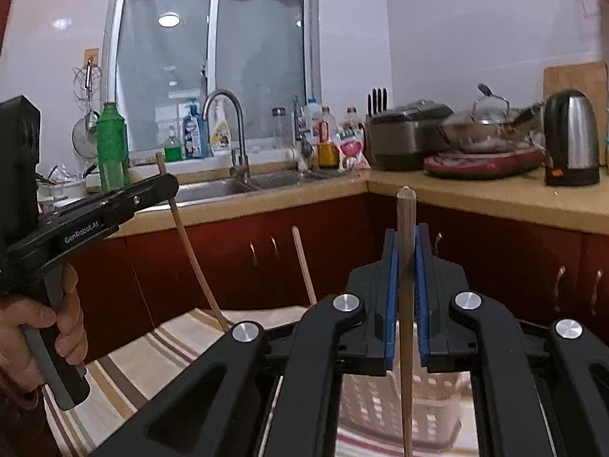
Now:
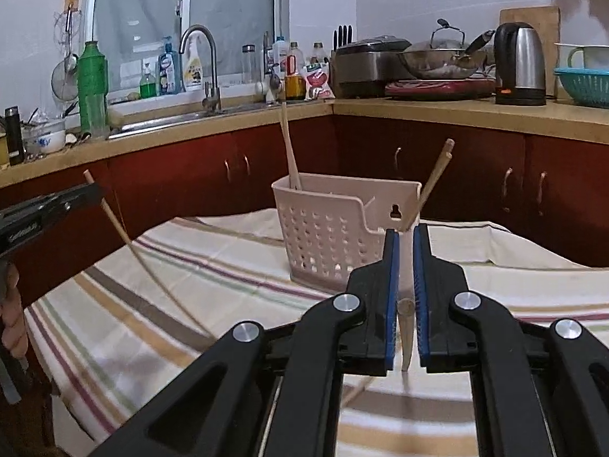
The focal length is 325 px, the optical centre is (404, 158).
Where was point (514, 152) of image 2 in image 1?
[569, 249]
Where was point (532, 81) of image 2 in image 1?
[585, 159]
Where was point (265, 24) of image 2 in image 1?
[297, 83]
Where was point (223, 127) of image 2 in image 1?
[247, 209]
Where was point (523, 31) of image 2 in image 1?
[573, 102]
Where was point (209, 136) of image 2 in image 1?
[233, 218]
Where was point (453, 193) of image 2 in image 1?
[498, 287]
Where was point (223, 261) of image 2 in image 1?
hidden
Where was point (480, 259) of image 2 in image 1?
hidden
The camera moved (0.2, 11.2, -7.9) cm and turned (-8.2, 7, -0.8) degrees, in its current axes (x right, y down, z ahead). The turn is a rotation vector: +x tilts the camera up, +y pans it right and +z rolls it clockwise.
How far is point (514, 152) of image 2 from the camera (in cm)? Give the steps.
Match in image 1: (569, 249)
Lens distortion: too large to triangulate
Depth ≈ 69.0 cm
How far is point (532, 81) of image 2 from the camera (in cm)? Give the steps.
Match in image 1: (585, 159)
Lens distortion: too large to triangulate
Depth ≈ 81.2 cm
